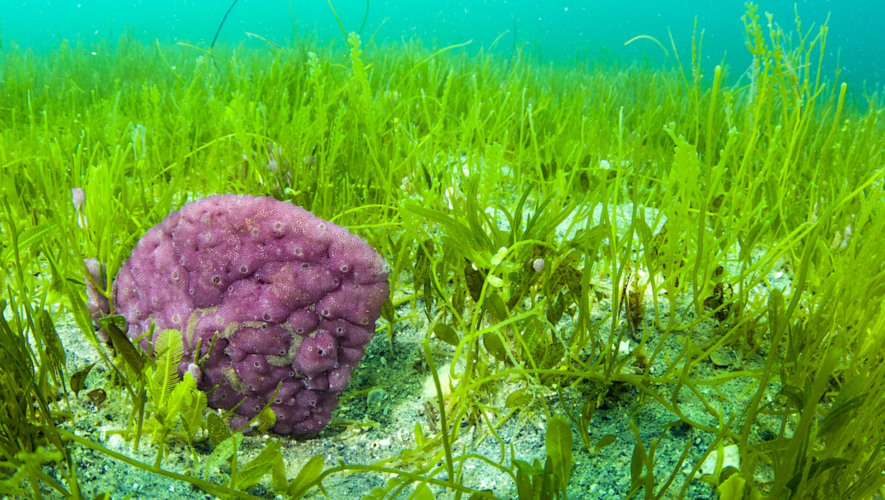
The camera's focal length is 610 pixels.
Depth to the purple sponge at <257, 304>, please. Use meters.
0.352
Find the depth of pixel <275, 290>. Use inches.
13.8
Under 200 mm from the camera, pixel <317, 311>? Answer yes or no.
No.
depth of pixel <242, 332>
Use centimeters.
35.2
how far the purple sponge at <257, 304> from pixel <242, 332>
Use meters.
0.019
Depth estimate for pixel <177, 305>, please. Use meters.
0.357
